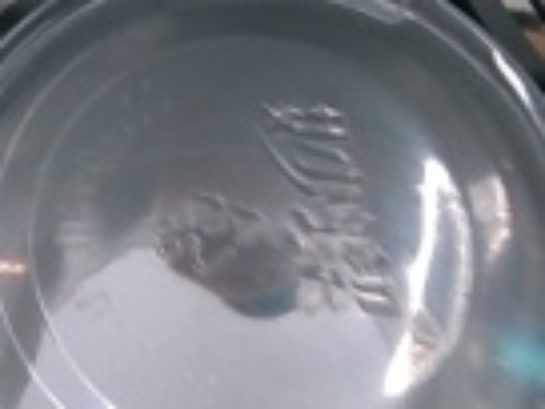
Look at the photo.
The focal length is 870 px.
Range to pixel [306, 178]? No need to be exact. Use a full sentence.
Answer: From the viewpoint of this photo, pixel [306, 178] is 0.11 metres away.
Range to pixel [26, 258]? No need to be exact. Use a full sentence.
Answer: From the viewpoint of this photo, pixel [26, 258] is 0.11 metres away.
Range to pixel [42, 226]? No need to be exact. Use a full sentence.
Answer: From the viewpoint of this photo, pixel [42, 226] is 0.11 metres away.
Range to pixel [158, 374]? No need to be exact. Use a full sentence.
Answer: From the viewpoint of this photo, pixel [158, 374] is 0.11 metres away.
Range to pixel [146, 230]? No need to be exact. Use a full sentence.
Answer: From the viewpoint of this photo, pixel [146, 230] is 0.11 metres away.
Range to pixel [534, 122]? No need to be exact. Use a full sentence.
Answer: From the viewpoint of this photo, pixel [534, 122] is 0.09 metres away.
